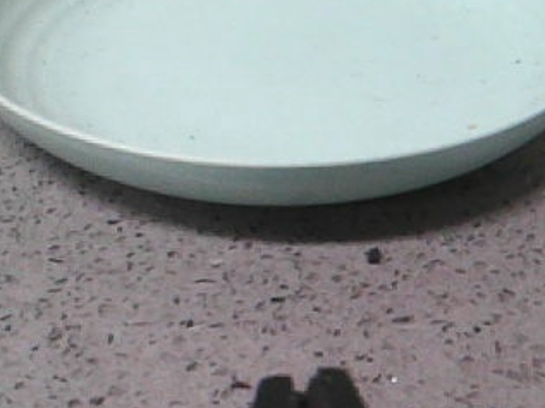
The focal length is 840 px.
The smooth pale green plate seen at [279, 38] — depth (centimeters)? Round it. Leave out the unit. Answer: 29
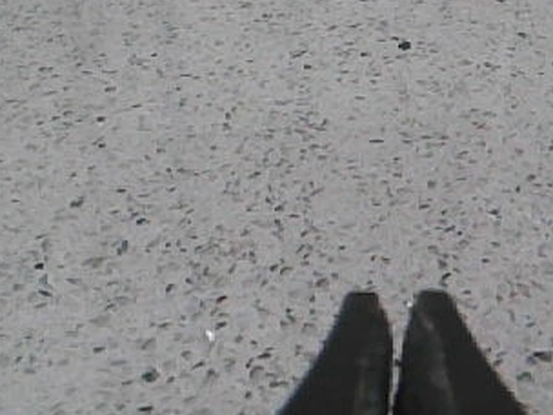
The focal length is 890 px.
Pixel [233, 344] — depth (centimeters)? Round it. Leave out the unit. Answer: 18
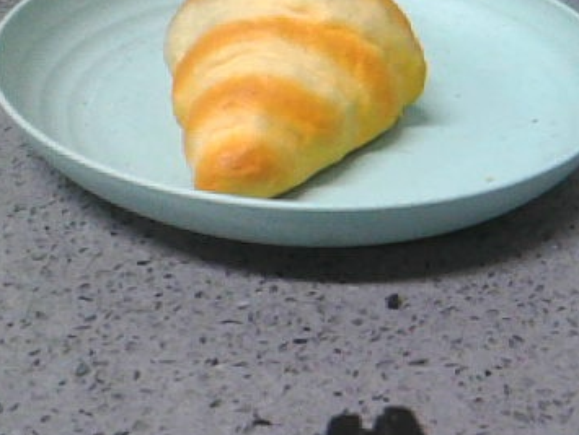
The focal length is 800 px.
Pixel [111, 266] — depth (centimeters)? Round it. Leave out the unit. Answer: 22
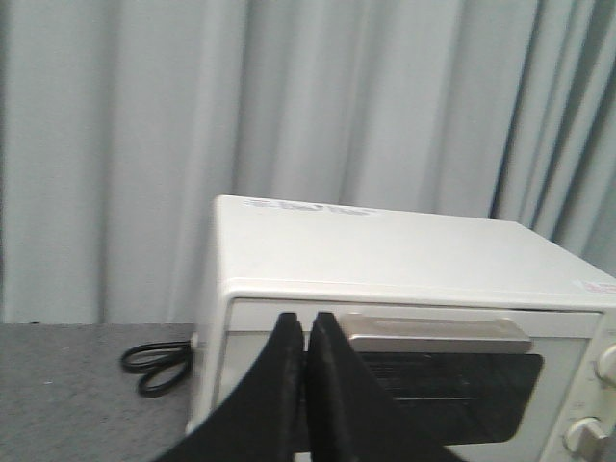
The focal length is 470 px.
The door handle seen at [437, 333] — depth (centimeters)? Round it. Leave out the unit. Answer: 32
